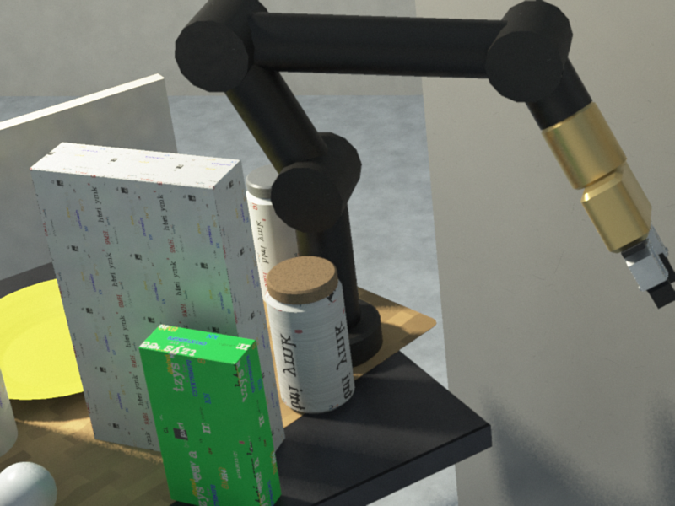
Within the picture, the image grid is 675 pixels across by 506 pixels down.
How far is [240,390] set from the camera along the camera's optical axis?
3.936 ft

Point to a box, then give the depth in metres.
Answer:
(211, 417), 1.231 metres

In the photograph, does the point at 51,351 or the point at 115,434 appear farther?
the point at 51,351

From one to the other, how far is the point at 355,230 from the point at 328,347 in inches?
77.47

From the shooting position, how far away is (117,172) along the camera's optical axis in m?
1.227

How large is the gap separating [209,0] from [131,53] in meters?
2.792

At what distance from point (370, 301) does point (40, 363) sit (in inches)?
14.18

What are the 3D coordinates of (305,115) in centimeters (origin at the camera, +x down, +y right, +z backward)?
(-13.1, -3.0, -137.0)

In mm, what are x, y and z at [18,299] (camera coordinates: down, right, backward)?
(53, -359, -1612)

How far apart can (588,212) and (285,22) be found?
0.328 metres

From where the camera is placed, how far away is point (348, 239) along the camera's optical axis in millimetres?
1420

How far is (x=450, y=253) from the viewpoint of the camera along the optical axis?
6.593 feet

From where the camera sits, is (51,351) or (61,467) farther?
(51,351)

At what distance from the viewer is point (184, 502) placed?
4.271 ft

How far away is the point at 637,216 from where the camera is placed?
4.240 feet

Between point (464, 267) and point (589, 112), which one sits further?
point (464, 267)

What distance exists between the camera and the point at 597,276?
1.702 m

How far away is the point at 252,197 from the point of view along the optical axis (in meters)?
1.514
